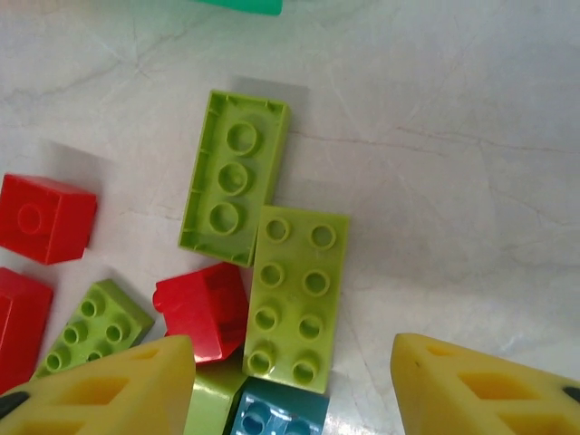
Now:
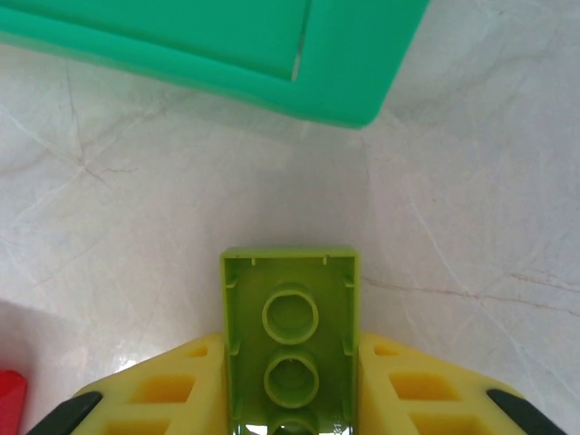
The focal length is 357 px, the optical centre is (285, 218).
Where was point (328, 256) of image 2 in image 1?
[268, 102]
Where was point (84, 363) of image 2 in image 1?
[130, 192]
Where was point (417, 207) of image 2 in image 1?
[334, 84]
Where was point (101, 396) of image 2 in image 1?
on the gripper
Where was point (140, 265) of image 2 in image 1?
[165, 128]
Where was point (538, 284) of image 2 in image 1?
[416, 134]
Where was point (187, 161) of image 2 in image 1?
[196, 62]
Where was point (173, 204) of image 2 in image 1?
[187, 89]
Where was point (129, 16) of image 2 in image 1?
out of view
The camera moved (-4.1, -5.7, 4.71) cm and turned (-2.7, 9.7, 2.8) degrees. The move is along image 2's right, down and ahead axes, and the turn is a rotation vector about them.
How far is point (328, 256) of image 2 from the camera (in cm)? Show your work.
Match in image 1: (268, 102)
Lens distortion: small
Without the rotation = (268, 102) rotated by (2.7, -9.7, -2.8) degrees = (199, 82)
Disparity in y = 82 - 256 = -174 px
Pixels from centre = 82 - 218 = -136 px
Depth = (focal length · move down - pixels from centre · move ahead) / disparity = (357 · (-5.7) - (-136) · 4.71) / (-174) = (-2034.9 - (-640.56)) / (-174) = -1394.34 / (-174) = 8.0 cm
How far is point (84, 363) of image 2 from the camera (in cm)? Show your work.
Match in image 1: (130, 192)
Lens distortion: small
Without the rotation = (130, 192) rotated by (2.7, -9.7, -2.8) degrees = (49, 182)
Disparity in y = 182 - 363 = -181 px
Pixels from centre = 182 - 218 = -36 px
Depth = (focal length · move down - pixels from centre · move ahead) / disparity = (357 · (-5.7) - (-36) · 4.71) / (-181) = (-2034.9 - (-169.56)) / (-181) = -1865.34 / (-181) = 10.3 cm
